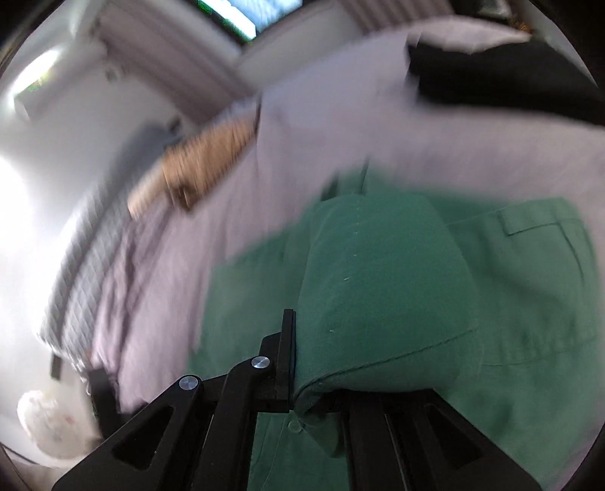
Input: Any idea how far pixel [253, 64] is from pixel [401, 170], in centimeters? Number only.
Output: 165.7
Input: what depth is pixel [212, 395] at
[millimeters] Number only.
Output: 68
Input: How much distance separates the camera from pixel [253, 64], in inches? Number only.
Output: 48.2
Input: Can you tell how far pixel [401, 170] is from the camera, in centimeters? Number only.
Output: 26.1
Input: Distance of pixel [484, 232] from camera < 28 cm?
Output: Yes.
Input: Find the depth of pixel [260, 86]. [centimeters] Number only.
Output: 138.8
